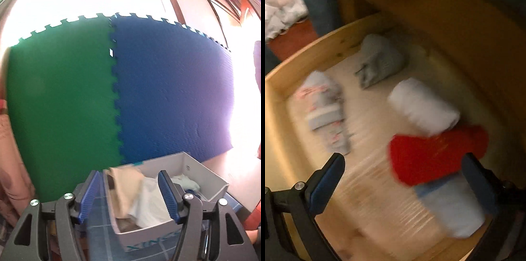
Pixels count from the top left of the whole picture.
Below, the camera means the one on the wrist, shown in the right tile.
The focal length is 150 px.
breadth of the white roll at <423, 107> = 0.050 meters.
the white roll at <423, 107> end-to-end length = 0.089 meters.
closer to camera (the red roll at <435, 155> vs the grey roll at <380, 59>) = The red roll.
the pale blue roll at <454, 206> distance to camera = 0.146 meters.
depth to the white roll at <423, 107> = 0.180 meters.
